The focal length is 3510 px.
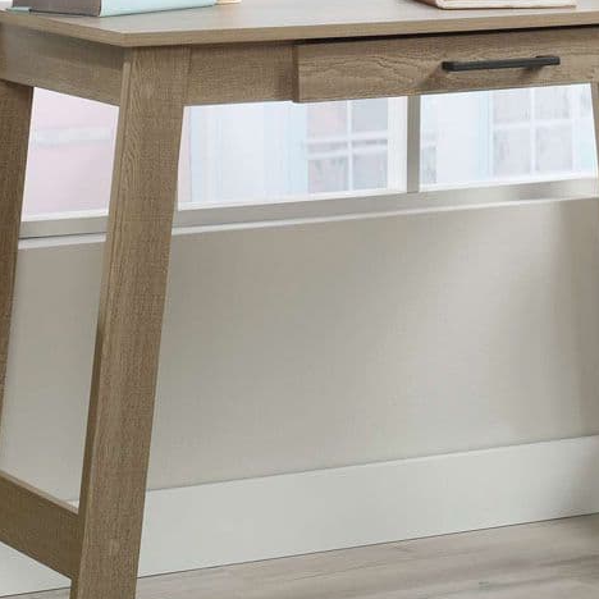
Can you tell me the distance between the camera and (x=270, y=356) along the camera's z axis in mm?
5434

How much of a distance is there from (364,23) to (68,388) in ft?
3.22

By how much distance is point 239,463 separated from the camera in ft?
17.8

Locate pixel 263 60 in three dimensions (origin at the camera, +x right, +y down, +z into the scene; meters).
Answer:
(-0.05, -0.30, 4.40)

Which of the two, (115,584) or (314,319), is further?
(314,319)

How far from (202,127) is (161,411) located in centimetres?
45

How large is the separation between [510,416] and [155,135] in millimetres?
1677

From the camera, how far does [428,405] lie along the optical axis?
223 inches

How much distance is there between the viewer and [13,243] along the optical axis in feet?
16.3

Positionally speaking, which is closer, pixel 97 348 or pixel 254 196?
pixel 97 348

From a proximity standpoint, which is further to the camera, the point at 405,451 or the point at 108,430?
the point at 405,451

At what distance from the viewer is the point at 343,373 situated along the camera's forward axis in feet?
18.2

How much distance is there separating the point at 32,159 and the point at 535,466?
42.7 inches

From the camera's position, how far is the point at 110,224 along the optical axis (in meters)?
4.30

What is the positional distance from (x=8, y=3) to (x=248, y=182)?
71 cm

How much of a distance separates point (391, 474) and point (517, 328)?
1.16 ft

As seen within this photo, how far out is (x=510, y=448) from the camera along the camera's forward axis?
5.79m

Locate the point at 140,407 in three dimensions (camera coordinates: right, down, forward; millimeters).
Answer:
(-197, 134, 4367)

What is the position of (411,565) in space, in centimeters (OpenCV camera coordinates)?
(17, 41, 542)

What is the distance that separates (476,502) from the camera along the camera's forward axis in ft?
18.8

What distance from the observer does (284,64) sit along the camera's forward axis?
443 centimetres
